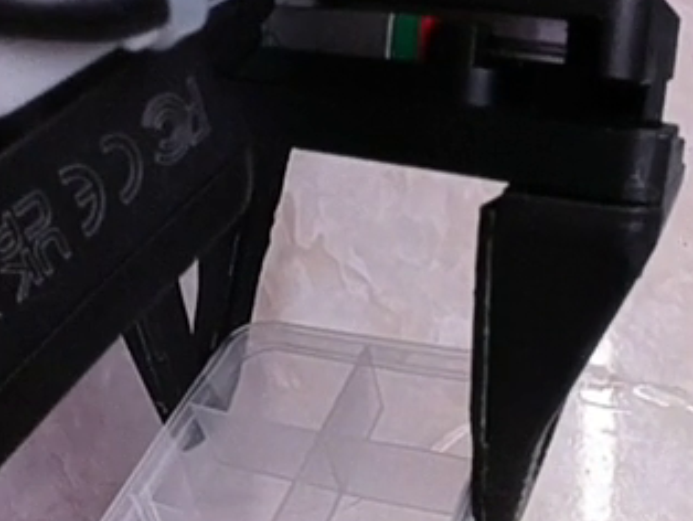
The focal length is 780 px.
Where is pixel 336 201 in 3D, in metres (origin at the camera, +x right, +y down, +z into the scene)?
(-0.004, -0.023, 0.302)

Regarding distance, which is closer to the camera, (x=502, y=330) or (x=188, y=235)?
(x=188, y=235)

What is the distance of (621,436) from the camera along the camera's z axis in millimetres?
267

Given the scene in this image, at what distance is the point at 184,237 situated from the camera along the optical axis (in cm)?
7.0

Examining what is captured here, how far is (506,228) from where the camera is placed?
98 millimetres

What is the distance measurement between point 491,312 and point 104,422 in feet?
0.620

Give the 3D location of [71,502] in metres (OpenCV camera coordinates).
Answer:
(-0.093, 0.081, 0.245)

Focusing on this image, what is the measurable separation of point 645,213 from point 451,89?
2.9cm

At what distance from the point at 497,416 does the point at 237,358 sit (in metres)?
0.065

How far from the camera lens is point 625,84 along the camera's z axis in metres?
0.091

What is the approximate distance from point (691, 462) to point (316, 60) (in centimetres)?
23.2

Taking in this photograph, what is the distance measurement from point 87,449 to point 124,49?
0.221 meters

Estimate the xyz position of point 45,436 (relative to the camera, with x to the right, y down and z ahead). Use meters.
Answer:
(-0.105, 0.061, 0.253)

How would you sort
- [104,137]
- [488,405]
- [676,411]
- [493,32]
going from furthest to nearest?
1. [676,411]
2. [488,405]
3. [493,32]
4. [104,137]

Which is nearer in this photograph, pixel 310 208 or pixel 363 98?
pixel 363 98

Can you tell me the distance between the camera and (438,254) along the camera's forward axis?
0.967 ft

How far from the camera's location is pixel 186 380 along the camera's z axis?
0.166 m

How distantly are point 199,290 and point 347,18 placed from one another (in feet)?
0.266

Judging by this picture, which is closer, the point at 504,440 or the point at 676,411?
the point at 504,440

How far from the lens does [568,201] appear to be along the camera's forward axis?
94 millimetres

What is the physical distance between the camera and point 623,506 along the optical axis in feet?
0.840

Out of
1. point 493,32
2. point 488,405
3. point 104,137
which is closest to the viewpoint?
point 104,137

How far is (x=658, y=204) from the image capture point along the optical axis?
3.57 inches
